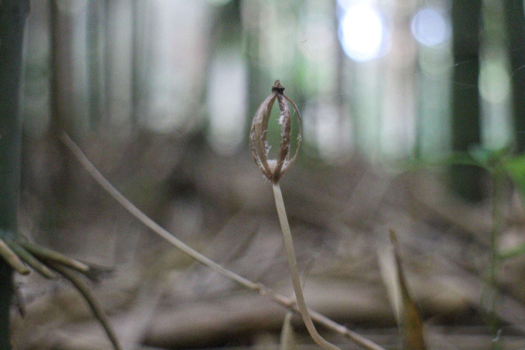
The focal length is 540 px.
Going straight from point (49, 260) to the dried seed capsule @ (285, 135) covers 3.1 inches.
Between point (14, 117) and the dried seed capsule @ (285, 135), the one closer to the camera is the dried seed capsule @ (285, 135).
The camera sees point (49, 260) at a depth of 6.1 inches.
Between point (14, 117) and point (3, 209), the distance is 1.0 inches.
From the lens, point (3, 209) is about 6.0 inches away.
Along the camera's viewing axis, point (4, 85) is 5.9 inches out.
